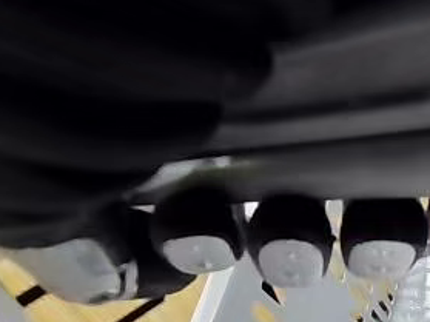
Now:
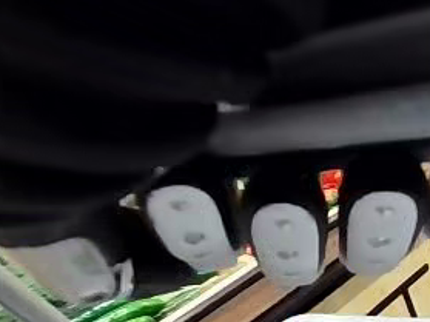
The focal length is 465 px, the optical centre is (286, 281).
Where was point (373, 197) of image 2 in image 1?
moved
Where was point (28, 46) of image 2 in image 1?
on the gripper
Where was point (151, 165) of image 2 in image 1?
on the gripper
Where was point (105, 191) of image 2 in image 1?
on the gripper
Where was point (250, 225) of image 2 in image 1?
on the gripper
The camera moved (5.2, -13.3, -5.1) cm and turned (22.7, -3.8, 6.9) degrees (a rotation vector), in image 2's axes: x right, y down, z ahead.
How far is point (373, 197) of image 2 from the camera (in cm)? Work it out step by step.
In image 1: it moved, so can't triangulate
Depth ≈ 7.8 cm
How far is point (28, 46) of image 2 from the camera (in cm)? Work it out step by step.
In image 1: it moves with the camera, so can't triangulate
Depth ≈ 4.8 cm
